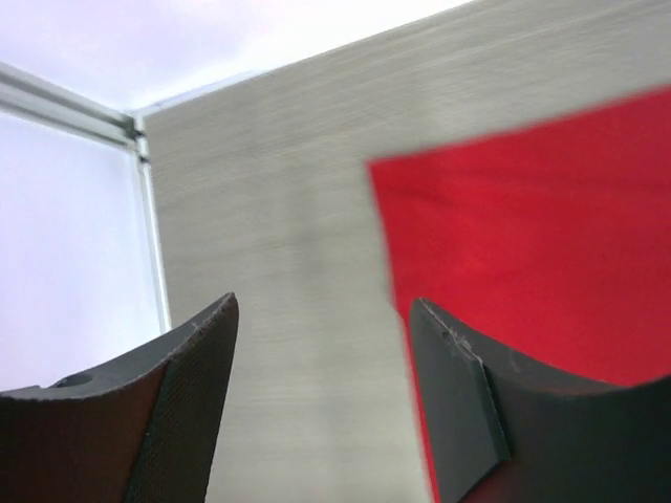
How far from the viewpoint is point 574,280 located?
0.30 m

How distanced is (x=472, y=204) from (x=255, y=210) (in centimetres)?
19.5

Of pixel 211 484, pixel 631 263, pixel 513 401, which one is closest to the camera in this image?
pixel 513 401

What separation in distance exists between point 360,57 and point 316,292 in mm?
212

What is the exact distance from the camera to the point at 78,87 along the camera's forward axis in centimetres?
39.4

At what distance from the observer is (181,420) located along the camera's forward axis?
0.09m

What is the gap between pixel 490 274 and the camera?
319 mm

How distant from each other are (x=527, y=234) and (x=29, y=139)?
1.434 feet

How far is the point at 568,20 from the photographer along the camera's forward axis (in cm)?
31.0

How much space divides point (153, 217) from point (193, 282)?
8.4cm

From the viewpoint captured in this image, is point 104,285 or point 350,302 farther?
point 104,285

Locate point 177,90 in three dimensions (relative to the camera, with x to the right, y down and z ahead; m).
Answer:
(-0.164, -0.169, 0.422)

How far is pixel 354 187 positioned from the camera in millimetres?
359

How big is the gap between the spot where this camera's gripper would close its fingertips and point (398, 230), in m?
0.21

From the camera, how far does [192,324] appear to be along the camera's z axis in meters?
0.11

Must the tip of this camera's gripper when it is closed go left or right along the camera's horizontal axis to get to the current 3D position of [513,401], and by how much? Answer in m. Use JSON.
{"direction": "right", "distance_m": 0.033}

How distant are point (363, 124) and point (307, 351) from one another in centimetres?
20.7

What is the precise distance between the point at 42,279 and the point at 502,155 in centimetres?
40.4

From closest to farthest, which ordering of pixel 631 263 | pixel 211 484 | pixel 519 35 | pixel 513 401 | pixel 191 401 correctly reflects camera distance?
1. pixel 513 401
2. pixel 191 401
3. pixel 631 263
4. pixel 519 35
5. pixel 211 484

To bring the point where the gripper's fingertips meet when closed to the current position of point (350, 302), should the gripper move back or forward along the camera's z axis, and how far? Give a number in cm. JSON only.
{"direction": "forward", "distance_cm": 20.9}

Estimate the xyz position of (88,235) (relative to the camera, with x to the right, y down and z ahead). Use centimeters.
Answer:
(-25.0, -1.9, 41.2)

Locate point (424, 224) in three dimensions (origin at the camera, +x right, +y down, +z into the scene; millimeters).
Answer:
(72, -24, 340)

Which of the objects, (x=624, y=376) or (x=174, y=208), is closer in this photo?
(x=624, y=376)

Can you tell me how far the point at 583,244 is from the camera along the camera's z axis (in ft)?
0.98

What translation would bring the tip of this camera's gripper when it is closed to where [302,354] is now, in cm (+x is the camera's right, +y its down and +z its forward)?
(-2.7, 7.3, 22.2)

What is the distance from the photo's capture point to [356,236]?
0.36 metres

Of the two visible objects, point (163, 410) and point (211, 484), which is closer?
point (163, 410)
